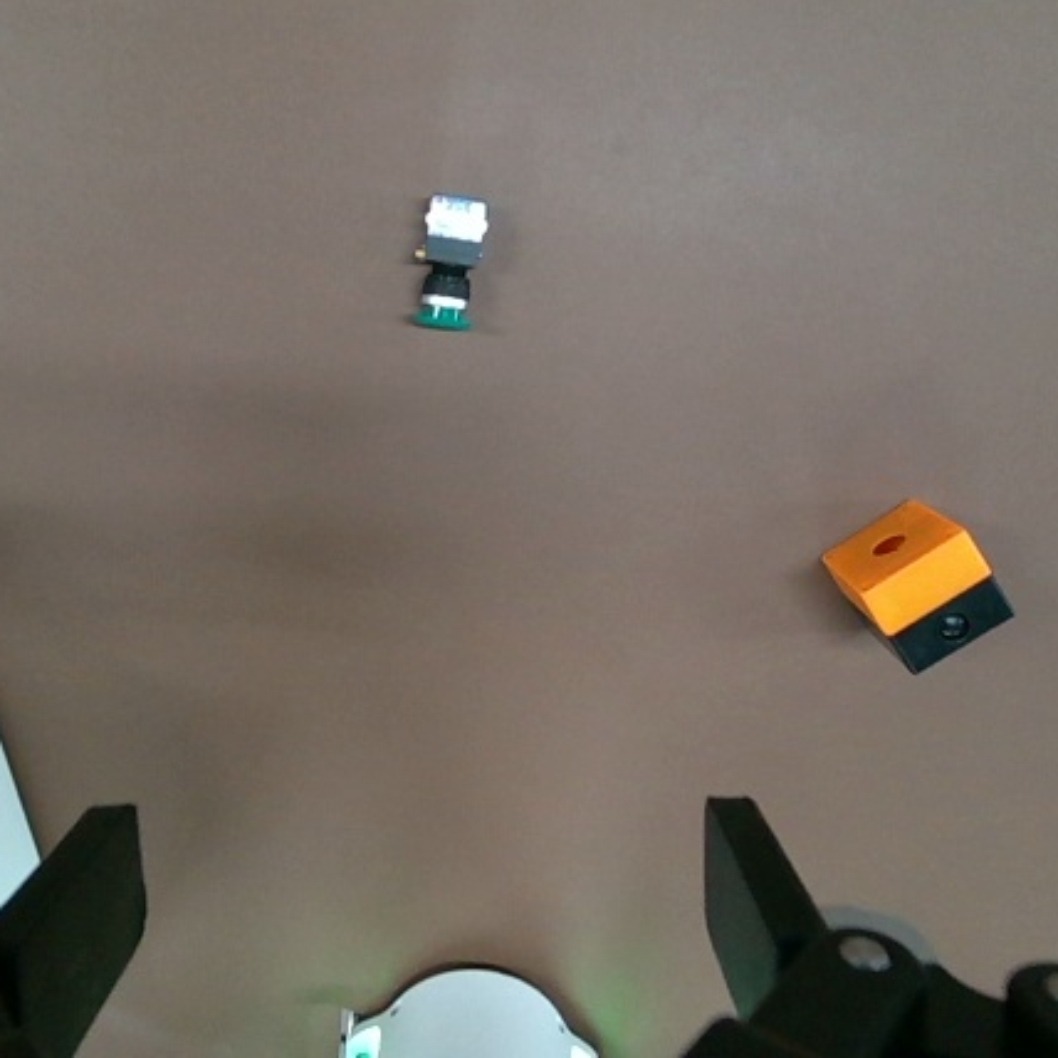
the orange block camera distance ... 56.2 centimetres
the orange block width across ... 7.7 centimetres
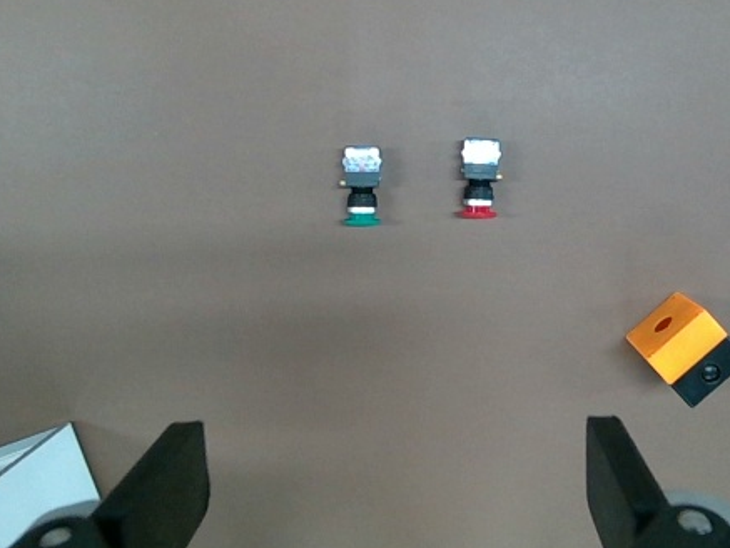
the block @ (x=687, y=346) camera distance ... 59.2 centimetres
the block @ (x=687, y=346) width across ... 9.0 centimetres
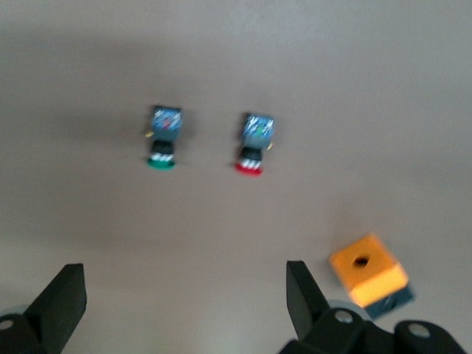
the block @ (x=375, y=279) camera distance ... 44.2 centimetres
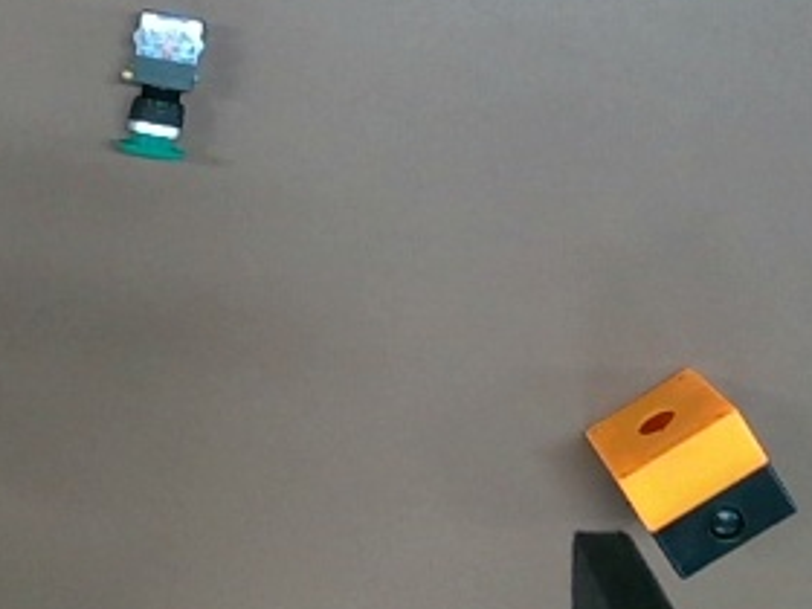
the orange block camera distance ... 57.1 centimetres
